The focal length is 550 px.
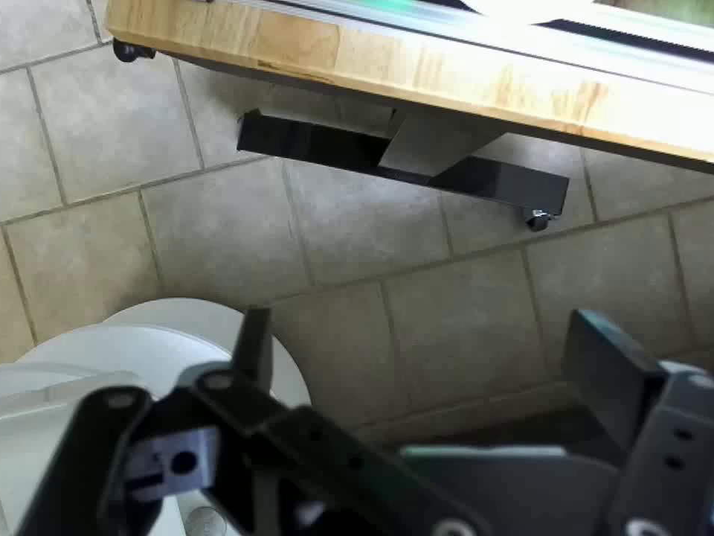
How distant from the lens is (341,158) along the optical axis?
1053 millimetres

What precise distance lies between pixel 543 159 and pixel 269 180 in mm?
530

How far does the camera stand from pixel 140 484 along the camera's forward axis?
3.93 inches

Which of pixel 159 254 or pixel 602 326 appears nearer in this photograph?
pixel 602 326

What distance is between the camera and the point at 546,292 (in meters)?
1.092

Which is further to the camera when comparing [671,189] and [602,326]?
[671,189]

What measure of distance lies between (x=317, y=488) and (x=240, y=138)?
1030 millimetres

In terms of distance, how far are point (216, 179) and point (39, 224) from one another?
14.78 inches

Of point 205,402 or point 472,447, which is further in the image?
point 472,447

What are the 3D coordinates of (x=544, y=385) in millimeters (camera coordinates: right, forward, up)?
(366, 1104, -232)

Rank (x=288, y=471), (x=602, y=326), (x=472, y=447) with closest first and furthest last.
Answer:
1. (x=288, y=471)
2. (x=602, y=326)
3. (x=472, y=447)

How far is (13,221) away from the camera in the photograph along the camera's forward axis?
1.064 m

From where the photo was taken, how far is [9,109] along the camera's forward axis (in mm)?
1053

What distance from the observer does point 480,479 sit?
93mm

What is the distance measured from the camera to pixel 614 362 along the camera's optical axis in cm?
14.0

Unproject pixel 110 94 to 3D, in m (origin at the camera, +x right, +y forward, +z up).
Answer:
(-0.492, 1.056, 0.347)

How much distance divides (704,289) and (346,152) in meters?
0.732

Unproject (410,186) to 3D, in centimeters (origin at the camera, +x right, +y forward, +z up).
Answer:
(10.2, 106.1, 15.7)

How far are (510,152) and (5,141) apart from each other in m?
1.006

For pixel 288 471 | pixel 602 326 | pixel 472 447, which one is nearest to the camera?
pixel 288 471

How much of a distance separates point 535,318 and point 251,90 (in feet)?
2.336

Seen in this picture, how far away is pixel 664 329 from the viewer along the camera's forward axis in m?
1.101

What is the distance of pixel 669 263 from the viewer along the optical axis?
1.097m
